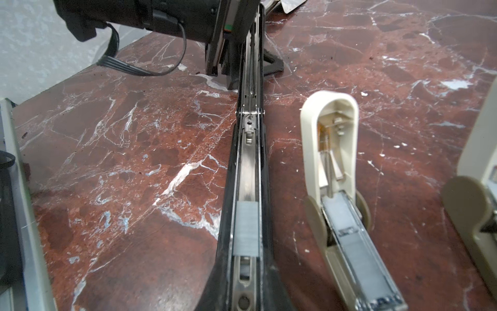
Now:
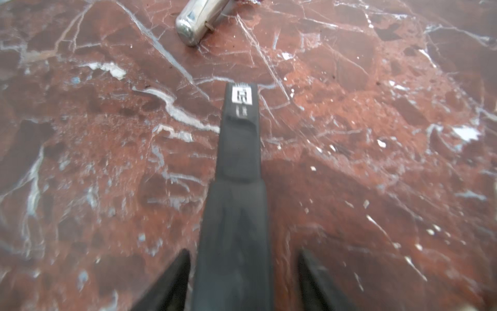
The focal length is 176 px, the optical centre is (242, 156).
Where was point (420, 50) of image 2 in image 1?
[420, 34]
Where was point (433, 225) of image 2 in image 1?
[401, 142]
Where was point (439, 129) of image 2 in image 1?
[426, 83]
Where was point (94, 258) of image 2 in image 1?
[152, 148]
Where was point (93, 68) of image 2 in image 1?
[169, 66]
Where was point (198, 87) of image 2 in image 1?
hidden
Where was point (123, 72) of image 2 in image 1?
[185, 67]
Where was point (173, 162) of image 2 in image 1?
[205, 107]
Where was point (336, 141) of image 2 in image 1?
hidden
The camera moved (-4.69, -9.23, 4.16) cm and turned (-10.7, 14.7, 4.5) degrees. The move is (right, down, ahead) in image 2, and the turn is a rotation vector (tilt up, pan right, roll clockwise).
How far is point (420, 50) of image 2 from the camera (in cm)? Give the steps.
Same point in image 1: (420, 34)
Lens distortion: small, but non-square pixels can throw off triangulation
Depth ~ 19.6 cm
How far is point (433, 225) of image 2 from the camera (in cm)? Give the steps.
Same point in image 1: (401, 142)
Lens distortion: small
Corrected for the turn = (401, 142) rotated by (10.7, -14.7, -4.5) degrees = (335, 104)
Parallax in y = 104 - 225 = -121 px
Pixels from centre = 104 - 156 = -52 px
Depth = (focal length * move down - pixels from centre * move ahead) / parallax = (176 * (-9.23) - (-52) * 4.16) / (-121) = (-1624.48 - (-216.32)) / (-121) = -1408.16 / (-121) = 11.6 cm
